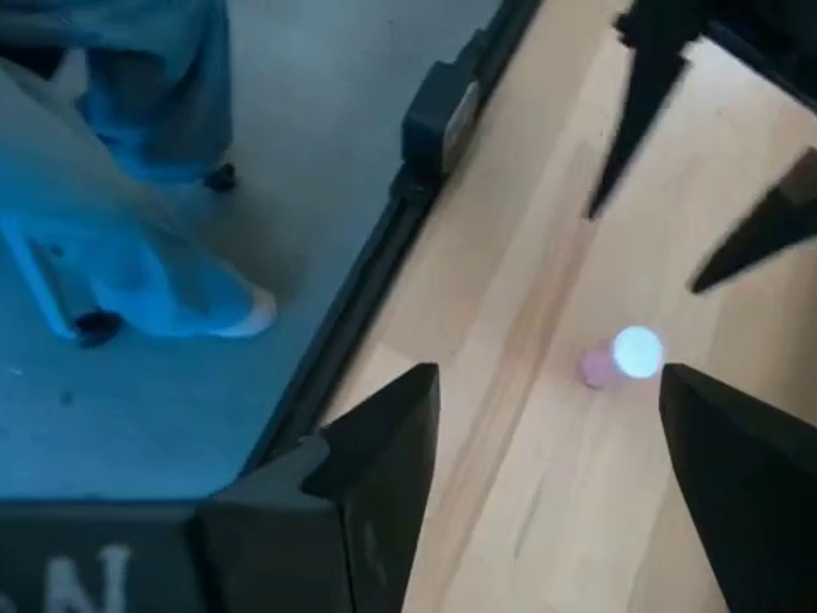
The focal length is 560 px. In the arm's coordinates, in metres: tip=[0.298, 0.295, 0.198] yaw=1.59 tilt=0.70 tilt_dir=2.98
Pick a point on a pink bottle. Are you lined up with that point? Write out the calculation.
Pink bottle: at (623, 358)
Going straight down, the gripper lands at: (450, 461)
Error right in the picture ≈ 0.077 m
Error up in the picture ≈ 0.046 m
Picture right, in the arm's axes = (cos(yaw), sin(yaw)) = (cos(1.59), sin(1.59)) = (-0.019, 1.000)
Picture up, in the arm's axes = (-sin(yaw), cos(yaw)) = (-1.000, -0.019)
Move = error right × picture right + error up × picture up = 0.077 × (-0.019, 1.000) + 0.046 × (-1.000, -0.019) = (-0.047, 0.076) m
Target = tip + move = (0.298, 0.295) + (-0.047, 0.076) = (0.251, 0.371) m
Distance to move = √((-0.047)² + 0.076²) = 0.089 m
Lined up (within 0.02 m)? 0.089 ≥ 0.02, so no
